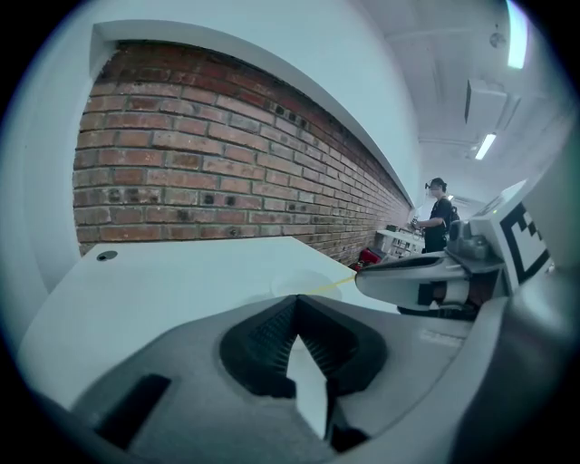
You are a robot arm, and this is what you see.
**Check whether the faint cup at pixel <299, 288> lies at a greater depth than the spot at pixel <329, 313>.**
yes

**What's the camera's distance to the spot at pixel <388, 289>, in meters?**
Close to 0.10m.

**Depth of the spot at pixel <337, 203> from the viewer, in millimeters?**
The spot at pixel <337, 203> sits about 879mm away.

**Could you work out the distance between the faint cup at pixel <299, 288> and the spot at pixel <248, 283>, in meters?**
Best guess: 0.13m.

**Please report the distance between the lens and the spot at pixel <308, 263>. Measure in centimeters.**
44cm, roughly.

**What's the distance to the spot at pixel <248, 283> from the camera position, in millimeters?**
About 294mm.

